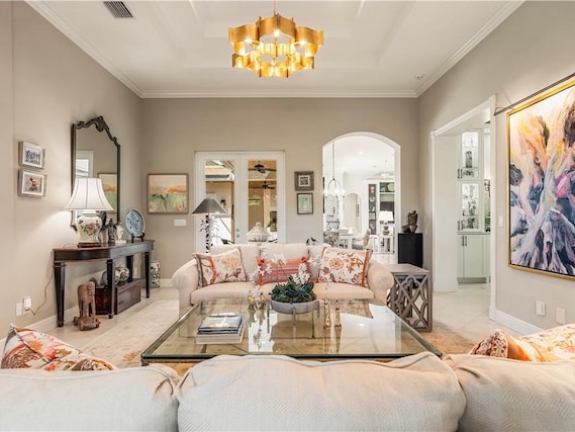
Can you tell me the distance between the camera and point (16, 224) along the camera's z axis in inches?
124

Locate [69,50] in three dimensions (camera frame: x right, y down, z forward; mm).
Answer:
(-2421, -1837, 3944)

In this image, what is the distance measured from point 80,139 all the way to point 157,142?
1.77 meters

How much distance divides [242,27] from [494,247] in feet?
10.9

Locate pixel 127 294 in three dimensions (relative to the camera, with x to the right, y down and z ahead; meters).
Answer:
(-1.99, 0.98, 4.43)

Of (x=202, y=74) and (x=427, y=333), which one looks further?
(x=202, y=74)

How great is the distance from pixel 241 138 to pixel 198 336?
4.31 metres

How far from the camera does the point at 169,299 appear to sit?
4.92 m

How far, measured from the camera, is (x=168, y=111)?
585 cm

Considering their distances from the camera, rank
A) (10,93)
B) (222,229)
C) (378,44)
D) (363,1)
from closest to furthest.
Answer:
(10,93) → (363,1) → (378,44) → (222,229)

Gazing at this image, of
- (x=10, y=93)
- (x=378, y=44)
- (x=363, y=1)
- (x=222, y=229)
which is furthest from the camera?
(x=222, y=229)

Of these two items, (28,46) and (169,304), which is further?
(169,304)

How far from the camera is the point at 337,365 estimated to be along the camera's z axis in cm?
72

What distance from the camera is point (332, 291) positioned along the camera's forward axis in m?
3.31

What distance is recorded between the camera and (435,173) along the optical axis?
531cm

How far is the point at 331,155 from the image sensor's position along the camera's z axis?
33.5 ft

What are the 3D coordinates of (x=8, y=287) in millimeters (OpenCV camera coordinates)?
(-2389, 614, 3042)

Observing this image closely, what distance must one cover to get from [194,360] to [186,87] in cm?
486

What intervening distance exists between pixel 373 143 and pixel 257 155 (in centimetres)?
377

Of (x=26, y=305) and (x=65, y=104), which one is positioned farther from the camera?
(x=65, y=104)

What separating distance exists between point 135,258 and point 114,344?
2.49 m

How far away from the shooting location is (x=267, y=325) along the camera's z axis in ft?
7.56

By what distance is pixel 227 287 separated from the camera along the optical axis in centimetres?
339
